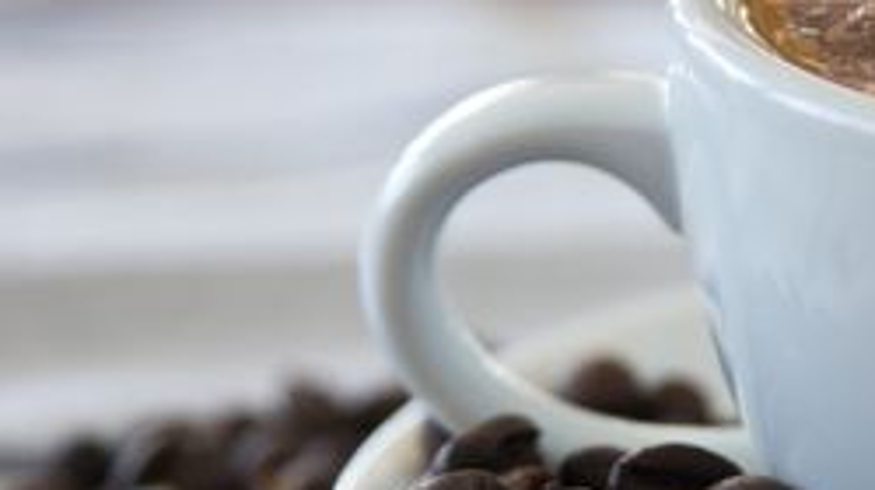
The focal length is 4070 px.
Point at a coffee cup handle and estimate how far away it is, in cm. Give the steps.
Pixel: (428, 204)
Edges: (484, 418), (540, 82)
Apparent size = sqrt((540 - 484)^2 + (418 - 82)^2) = 341 px
Real size ≈ 2.8 cm
Depth = focal length * real size / apparent size = 4070 * 2.8 / 341 = 33.4 cm
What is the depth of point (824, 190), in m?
0.30
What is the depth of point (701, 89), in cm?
31.0
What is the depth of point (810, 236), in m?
0.30
